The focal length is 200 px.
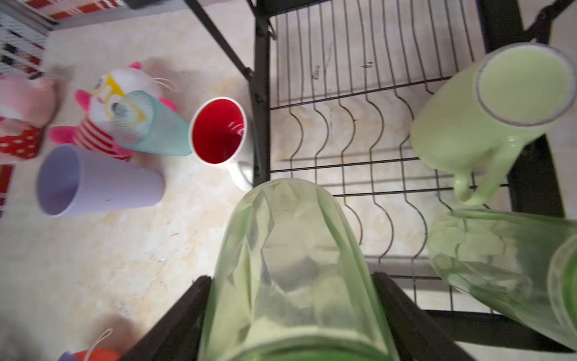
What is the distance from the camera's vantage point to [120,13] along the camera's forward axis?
47.4 cm

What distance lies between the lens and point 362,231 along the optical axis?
0.264 metres

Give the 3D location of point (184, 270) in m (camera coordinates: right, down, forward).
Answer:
(-0.176, 0.145, 0.337)

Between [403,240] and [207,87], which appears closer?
[403,240]

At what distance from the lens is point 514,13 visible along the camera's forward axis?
205mm

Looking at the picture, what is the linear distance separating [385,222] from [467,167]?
0.101 m

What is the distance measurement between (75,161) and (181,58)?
0.246 m

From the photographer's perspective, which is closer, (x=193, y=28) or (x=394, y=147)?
(x=394, y=147)

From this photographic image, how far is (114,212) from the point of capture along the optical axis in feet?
1.286

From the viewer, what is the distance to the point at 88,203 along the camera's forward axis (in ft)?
0.845

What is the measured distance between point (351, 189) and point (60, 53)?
0.776 m

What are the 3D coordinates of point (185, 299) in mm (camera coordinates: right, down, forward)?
(-38, 41, 73)

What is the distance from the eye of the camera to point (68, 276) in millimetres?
399

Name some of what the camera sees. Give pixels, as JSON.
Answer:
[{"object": "translucent green tumbler", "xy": [290, 265]}]

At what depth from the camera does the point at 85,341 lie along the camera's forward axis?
36.5cm

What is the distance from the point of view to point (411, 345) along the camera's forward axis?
6.4 cm

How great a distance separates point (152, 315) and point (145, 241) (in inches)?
4.55
